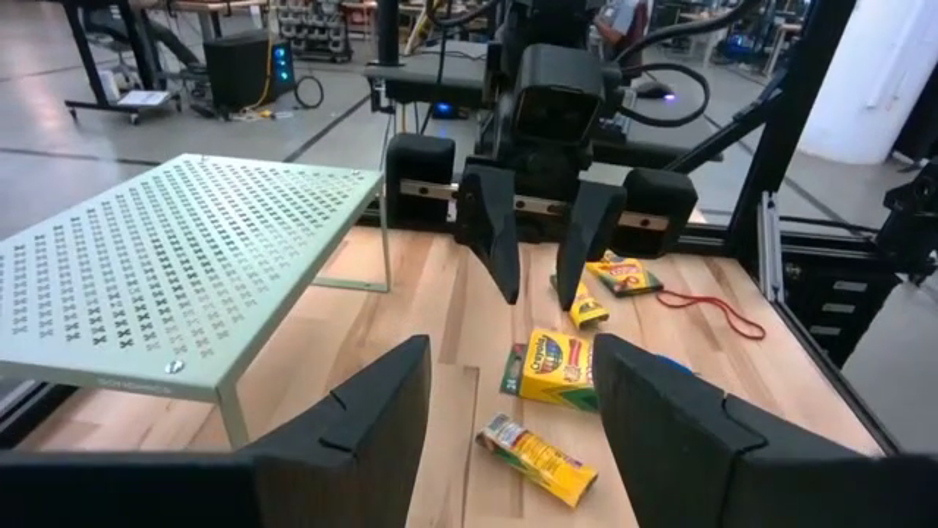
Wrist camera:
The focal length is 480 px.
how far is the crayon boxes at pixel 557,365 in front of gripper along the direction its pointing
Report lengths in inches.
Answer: Still 11.6 in.
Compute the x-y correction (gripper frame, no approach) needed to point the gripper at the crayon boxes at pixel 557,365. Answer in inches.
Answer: To line the gripper up with the crayon boxes at pixel 557,365 in its own frame, it should move 2.7 in to the right and 7.2 in down.
